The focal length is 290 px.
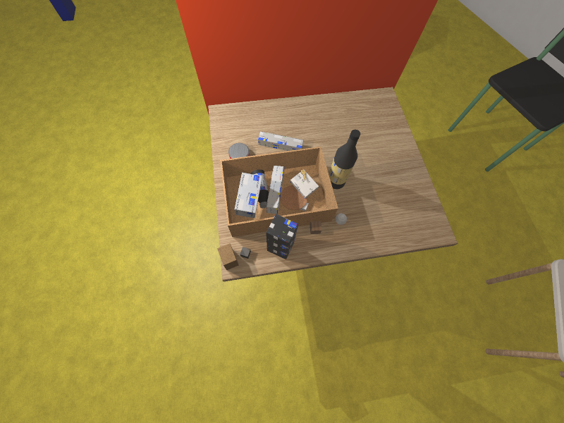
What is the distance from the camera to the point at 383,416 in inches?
55.41

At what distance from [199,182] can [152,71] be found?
1.090 metres

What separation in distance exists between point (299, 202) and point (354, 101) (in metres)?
0.606

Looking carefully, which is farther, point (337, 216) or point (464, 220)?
point (464, 220)

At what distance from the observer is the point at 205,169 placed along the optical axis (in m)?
1.922

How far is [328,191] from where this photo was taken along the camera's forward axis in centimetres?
105.8

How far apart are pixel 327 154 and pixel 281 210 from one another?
1.069 ft

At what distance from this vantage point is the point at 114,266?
1650 mm

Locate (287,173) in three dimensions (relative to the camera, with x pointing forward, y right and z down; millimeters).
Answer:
(1178, 24, -154)

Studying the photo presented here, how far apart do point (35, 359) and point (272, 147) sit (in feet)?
5.217

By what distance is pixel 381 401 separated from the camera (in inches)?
56.36

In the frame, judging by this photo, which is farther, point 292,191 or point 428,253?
point 428,253

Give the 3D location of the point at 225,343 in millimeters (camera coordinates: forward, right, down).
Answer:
(1512, -297, 692)

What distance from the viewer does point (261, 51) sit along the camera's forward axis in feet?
3.620

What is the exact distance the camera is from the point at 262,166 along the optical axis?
113.4 centimetres

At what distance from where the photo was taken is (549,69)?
1744mm

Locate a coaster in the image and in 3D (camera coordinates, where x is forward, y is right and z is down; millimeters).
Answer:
(292, 198), at (1108, 42, -50)

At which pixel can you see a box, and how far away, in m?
[275,189], 1.041 m

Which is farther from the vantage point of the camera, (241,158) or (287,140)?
(287,140)
